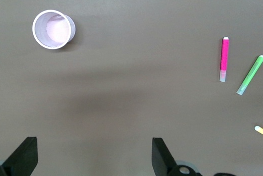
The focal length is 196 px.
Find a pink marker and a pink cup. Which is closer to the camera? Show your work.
Pink marker: at (224, 59), depth ≈ 56.8 cm
Pink cup: at (71, 27), depth ≈ 47.8 cm
Comparison: 47.8 < 56.8
Answer: pink cup
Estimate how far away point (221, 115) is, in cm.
61.3
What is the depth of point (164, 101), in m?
0.60
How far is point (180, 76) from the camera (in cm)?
58.3
